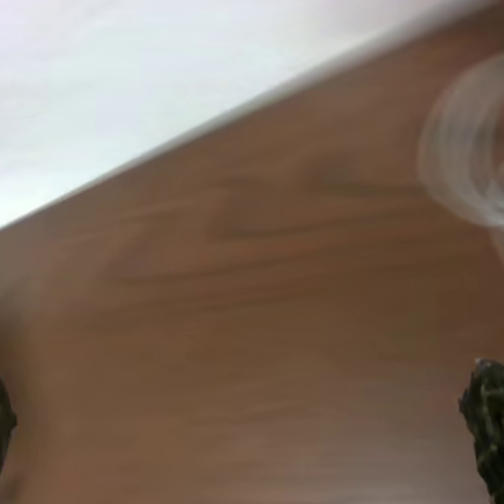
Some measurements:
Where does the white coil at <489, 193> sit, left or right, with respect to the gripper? right
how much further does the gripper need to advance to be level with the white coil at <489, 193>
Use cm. 19.0 cm
